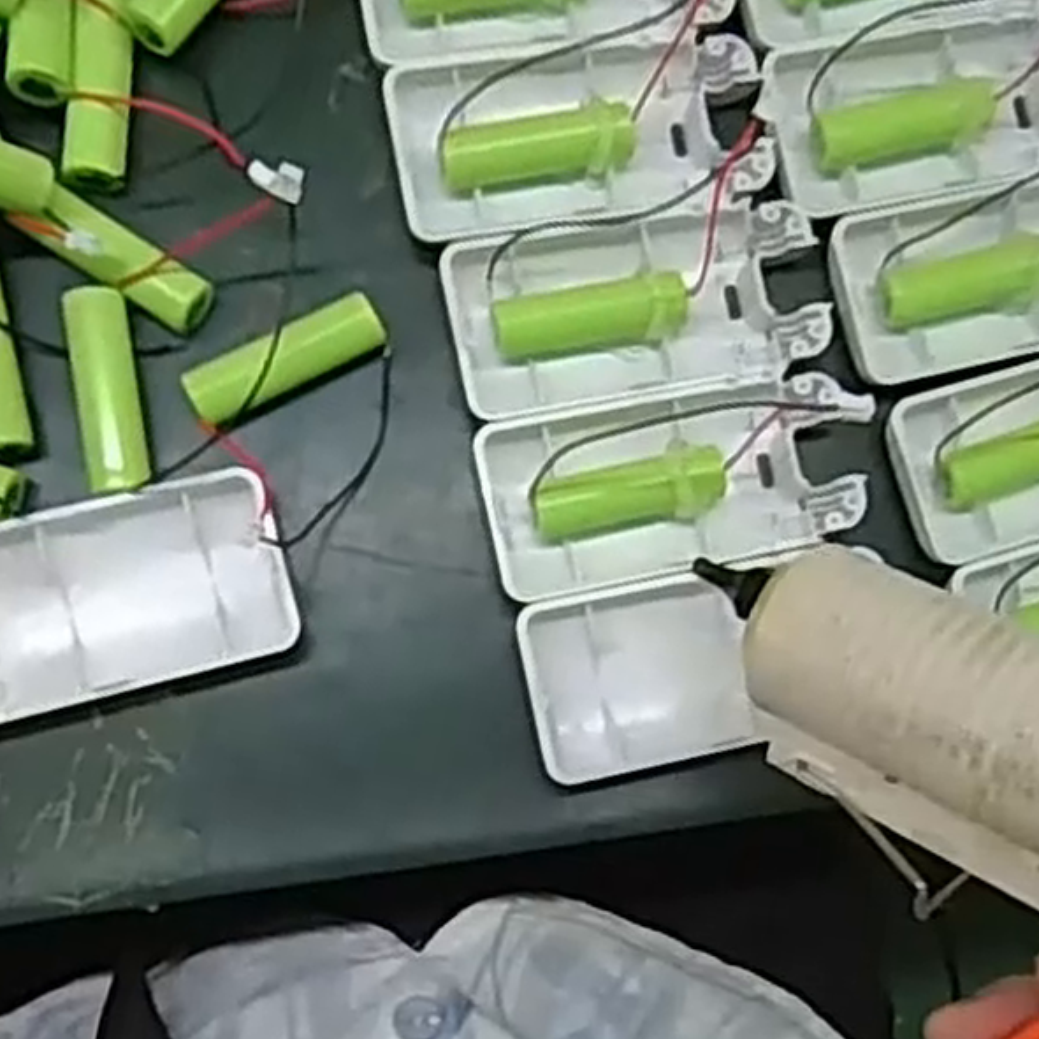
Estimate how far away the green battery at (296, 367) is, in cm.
33.4
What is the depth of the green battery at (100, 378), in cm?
32.6
